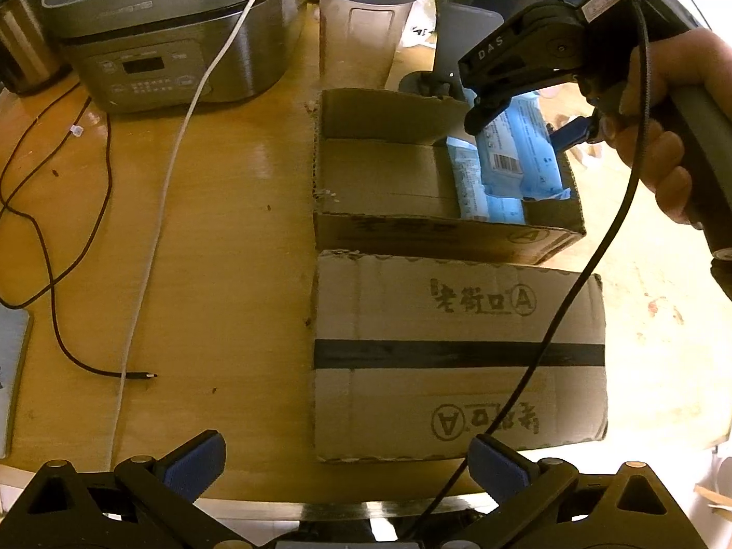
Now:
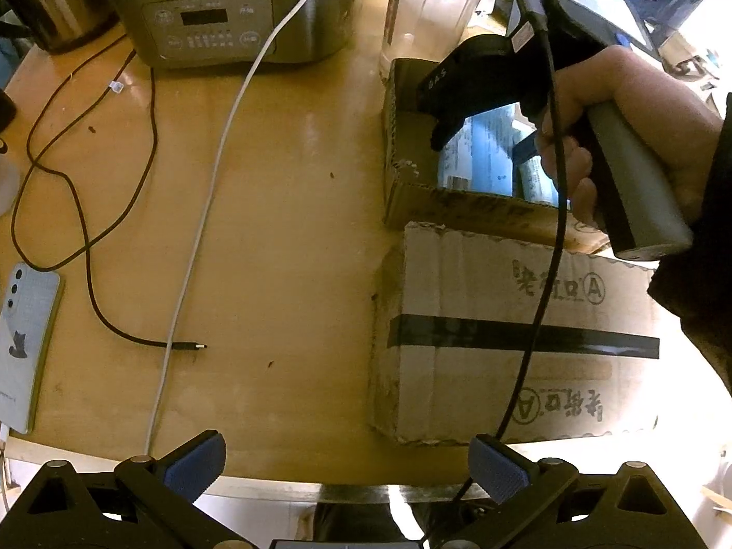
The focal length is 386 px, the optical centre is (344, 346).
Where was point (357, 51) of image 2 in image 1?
[295, 82]
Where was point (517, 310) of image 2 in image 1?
[437, 328]
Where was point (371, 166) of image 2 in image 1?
[306, 195]
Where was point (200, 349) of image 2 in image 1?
[151, 378]
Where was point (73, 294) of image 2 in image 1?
[40, 329]
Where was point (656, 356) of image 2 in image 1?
[601, 363]
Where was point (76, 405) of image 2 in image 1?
[46, 431]
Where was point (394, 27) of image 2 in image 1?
[325, 57]
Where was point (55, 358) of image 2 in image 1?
[26, 388]
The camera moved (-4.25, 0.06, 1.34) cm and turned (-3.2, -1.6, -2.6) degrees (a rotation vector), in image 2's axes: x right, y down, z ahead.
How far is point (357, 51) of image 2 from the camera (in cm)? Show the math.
Same point in image 1: (295, 82)
Lens distortion: too large to triangulate
Depth by eye ~ 32.2 cm
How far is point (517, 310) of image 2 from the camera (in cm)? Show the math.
Same point in image 1: (437, 328)
Lens distortion: too large to triangulate
Depth by eye ~ 22.2 cm
